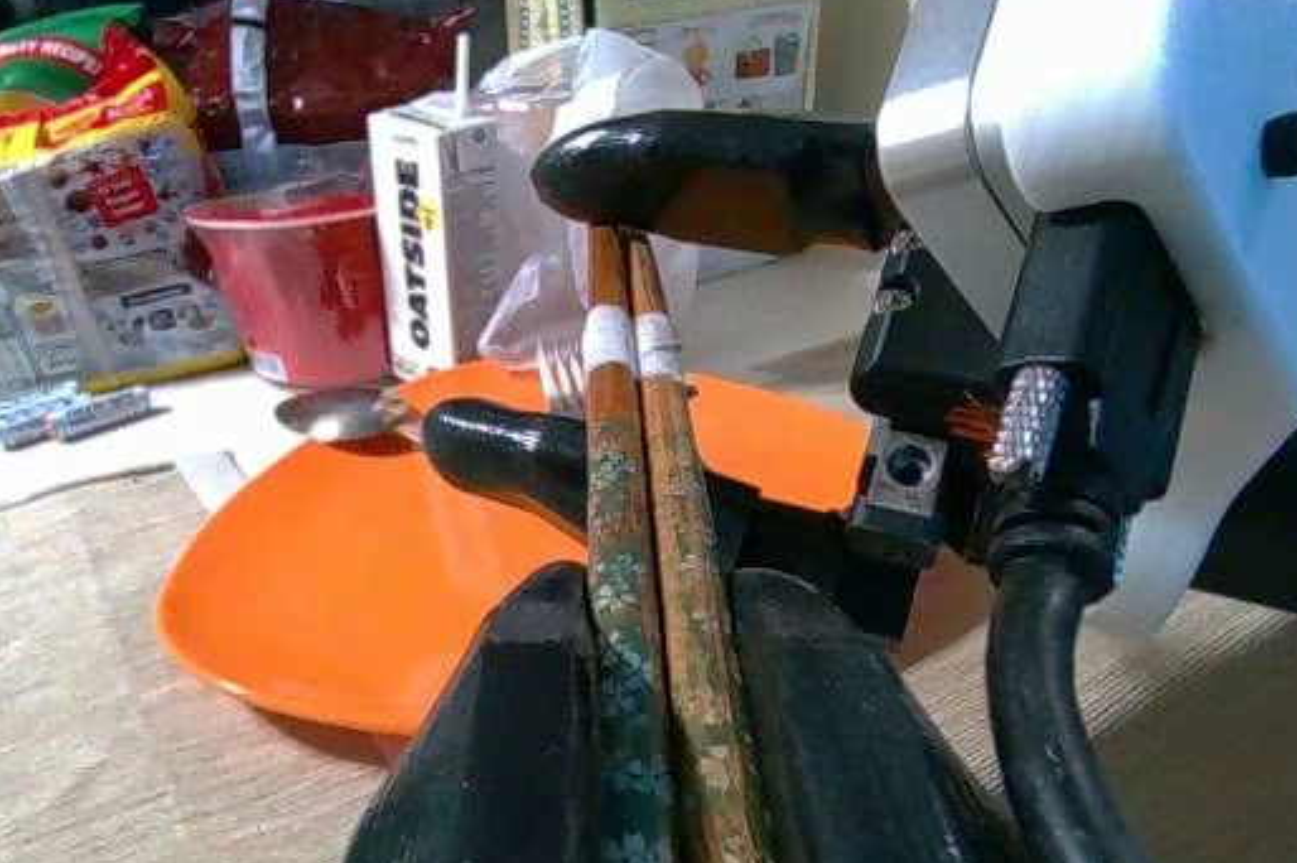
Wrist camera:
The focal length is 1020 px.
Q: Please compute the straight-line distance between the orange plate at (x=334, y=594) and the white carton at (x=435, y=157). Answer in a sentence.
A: As the crow flies, the orange plate at (x=334, y=594) to the white carton at (x=435, y=157) is 0.193 m.
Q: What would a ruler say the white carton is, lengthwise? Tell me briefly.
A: Lengthwise, the white carton comes in at around 0.111 m.
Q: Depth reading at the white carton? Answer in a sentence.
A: The distance from the camera to the white carton is 0.406 m.
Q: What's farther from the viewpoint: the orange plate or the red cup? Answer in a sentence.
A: Of the orange plate and the red cup, the one farther from the camera is the red cup.
